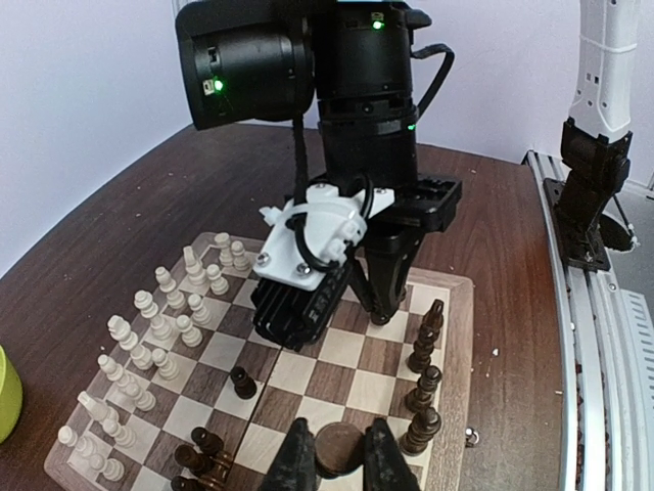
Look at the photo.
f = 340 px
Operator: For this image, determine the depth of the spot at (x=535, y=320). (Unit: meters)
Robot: About 0.292 meters.
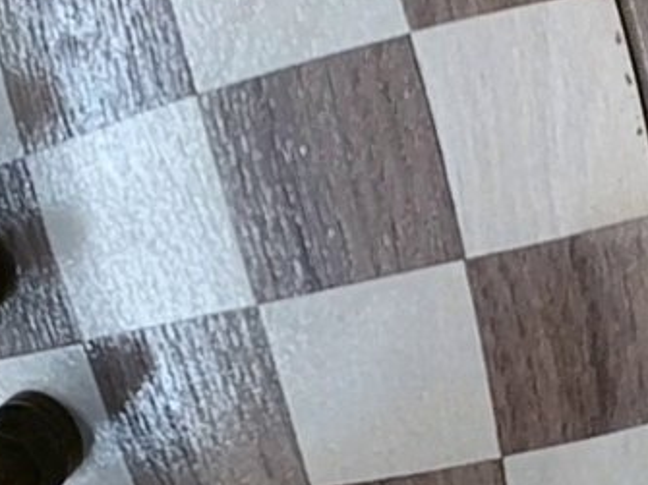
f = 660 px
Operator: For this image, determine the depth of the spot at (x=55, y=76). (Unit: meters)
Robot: About 0.089 meters.
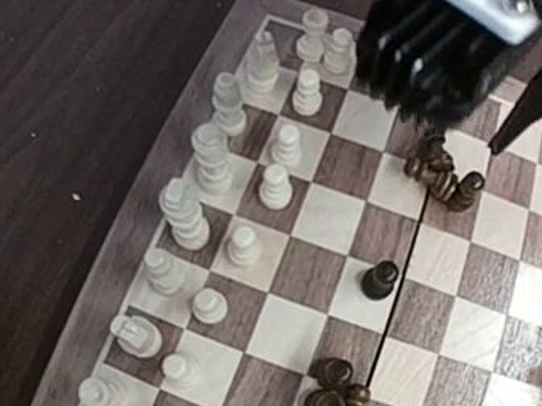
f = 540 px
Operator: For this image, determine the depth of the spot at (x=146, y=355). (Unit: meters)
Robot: About 0.235 meters.
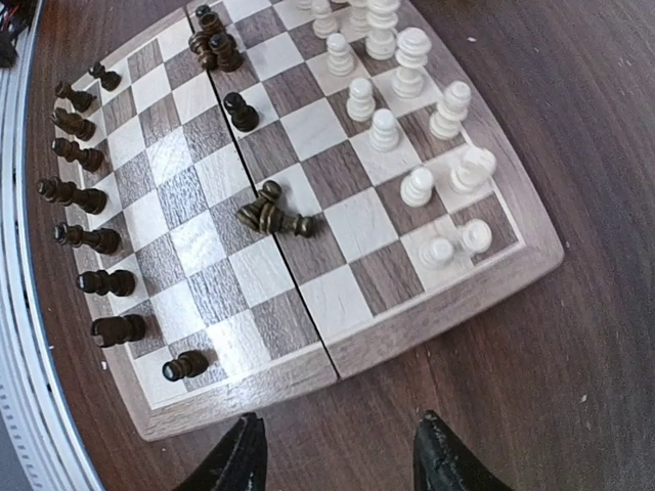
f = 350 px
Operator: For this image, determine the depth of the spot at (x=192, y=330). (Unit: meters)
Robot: About 0.184 meters.
